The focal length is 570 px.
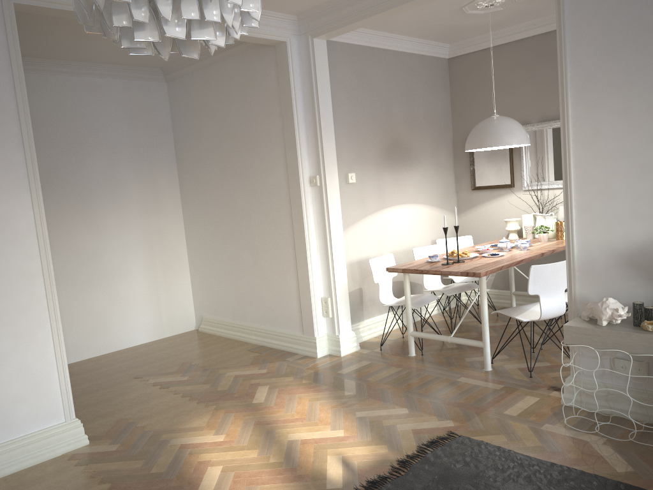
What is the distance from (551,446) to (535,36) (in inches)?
157

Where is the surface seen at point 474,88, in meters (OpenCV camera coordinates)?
(1.55, -1.73, 5.90)

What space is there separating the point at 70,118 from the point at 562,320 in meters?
4.96

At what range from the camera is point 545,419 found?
323cm

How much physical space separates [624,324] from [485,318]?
46.7 inches

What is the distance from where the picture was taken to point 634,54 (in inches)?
114

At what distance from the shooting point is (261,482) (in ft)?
9.25

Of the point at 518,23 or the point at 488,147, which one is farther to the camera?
the point at 518,23

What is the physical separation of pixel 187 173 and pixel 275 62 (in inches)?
70.2

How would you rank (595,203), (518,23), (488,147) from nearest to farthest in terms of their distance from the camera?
(595,203), (488,147), (518,23)

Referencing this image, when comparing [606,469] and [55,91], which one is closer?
[606,469]

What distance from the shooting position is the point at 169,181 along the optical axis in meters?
6.02

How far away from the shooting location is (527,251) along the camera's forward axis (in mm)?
4670

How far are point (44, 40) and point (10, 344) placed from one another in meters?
2.61

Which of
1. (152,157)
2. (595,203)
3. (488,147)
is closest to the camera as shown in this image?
(595,203)

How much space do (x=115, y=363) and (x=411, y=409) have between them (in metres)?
2.98

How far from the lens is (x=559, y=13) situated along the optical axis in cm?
313

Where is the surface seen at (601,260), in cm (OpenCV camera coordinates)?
(154, 4, 316)

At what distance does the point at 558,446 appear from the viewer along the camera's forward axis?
2.91 m

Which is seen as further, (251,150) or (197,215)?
(197,215)

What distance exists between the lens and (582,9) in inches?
120

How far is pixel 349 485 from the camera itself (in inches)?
107

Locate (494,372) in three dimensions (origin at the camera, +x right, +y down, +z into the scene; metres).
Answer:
(1.21, 0.85, 4.06)
